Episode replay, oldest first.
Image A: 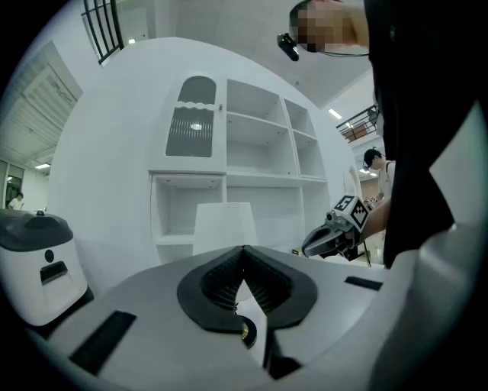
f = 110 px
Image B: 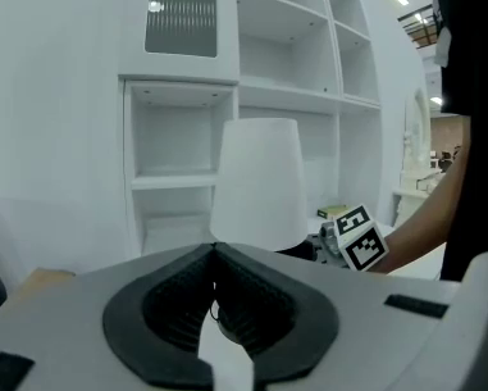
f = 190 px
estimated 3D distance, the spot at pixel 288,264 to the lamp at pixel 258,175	18 centimetres
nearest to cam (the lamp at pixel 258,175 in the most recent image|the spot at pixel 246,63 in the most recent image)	the lamp at pixel 258,175 in the most recent image
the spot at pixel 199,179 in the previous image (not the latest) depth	43 centimetres
